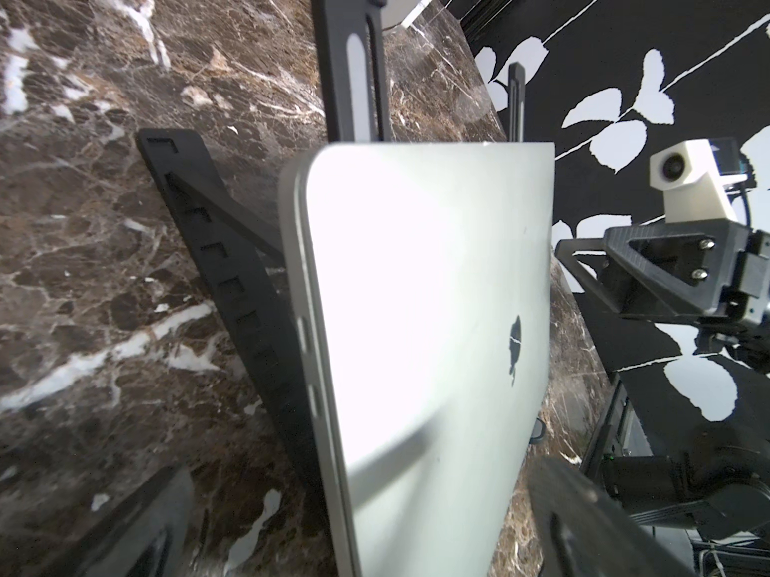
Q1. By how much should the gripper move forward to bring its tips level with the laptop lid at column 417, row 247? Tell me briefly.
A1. Something like 0.025m.

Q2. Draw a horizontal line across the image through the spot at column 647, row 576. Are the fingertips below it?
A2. No.

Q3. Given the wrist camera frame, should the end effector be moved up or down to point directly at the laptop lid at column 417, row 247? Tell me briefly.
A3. Up in the wrist-cam view.

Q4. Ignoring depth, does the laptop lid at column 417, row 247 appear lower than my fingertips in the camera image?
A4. No.

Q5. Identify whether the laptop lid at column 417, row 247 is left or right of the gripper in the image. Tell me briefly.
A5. Right, that's it.

